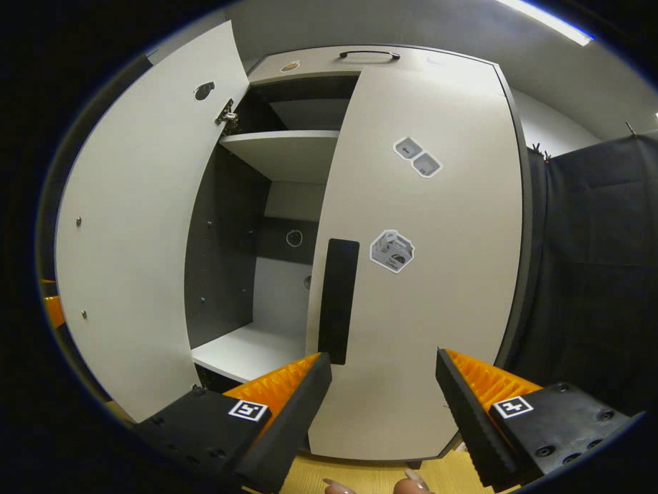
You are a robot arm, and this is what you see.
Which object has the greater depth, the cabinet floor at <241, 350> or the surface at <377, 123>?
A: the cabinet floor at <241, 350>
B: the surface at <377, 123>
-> A: the cabinet floor at <241, 350>
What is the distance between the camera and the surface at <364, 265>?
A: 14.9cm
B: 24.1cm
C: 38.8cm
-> B: 24.1cm
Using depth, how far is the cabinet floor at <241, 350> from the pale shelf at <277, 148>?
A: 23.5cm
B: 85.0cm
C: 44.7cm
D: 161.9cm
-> C: 44.7cm
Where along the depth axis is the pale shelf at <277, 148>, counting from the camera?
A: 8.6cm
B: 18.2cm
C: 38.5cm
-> C: 38.5cm
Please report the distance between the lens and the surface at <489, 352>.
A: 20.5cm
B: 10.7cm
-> A: 20.5cm
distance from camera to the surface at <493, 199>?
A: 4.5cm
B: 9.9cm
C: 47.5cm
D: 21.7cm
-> D: 21.7cm
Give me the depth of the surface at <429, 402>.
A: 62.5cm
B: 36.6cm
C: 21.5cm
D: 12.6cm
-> C: 21.5cm
